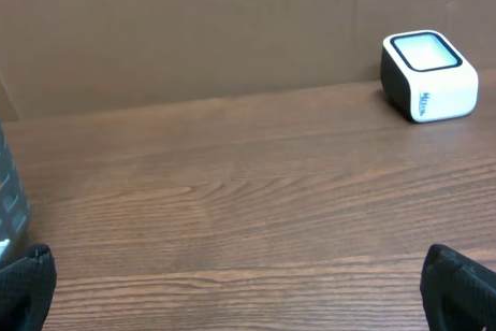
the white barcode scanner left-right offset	right 25.2 cm
